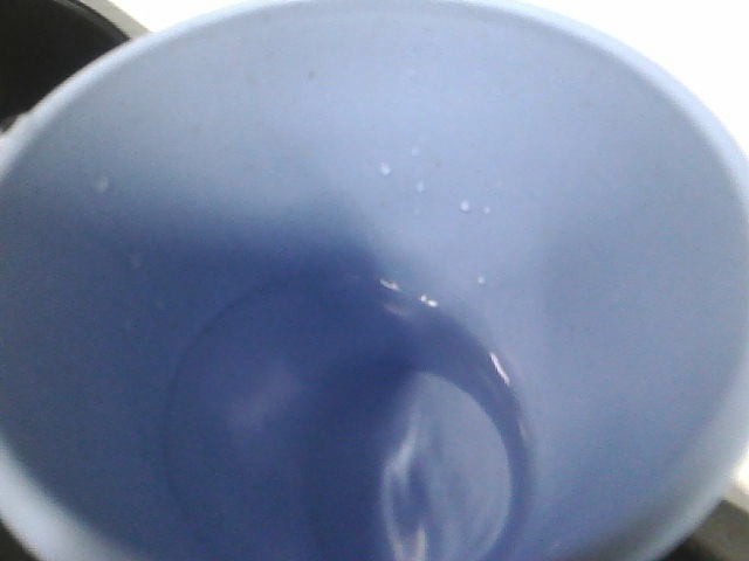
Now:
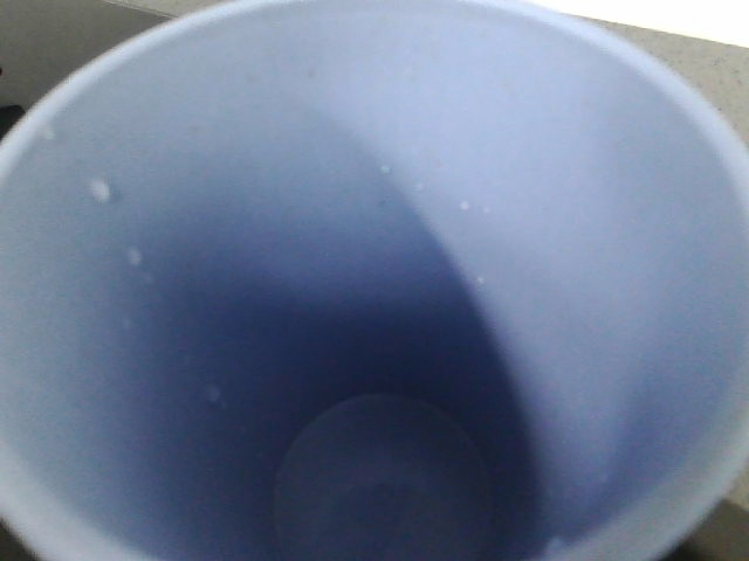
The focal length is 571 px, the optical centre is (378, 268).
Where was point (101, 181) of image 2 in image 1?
moved
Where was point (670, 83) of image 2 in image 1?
moved
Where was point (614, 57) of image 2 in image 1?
moved
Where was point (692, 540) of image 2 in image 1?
on the gripper
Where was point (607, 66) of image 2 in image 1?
moved
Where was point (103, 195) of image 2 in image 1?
moved
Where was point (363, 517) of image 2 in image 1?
out of view
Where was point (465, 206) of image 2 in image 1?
moved
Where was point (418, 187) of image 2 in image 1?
moved
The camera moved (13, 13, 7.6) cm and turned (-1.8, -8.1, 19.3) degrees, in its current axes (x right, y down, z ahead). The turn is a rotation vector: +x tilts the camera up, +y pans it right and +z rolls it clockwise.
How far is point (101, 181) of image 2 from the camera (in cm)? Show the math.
In image 1: it moved, so can't triangulate
Depth: about 9.0 cm
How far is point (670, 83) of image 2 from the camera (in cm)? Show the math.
In image 1: it moved, so can't triangulate
Depth: about 7.8 cm
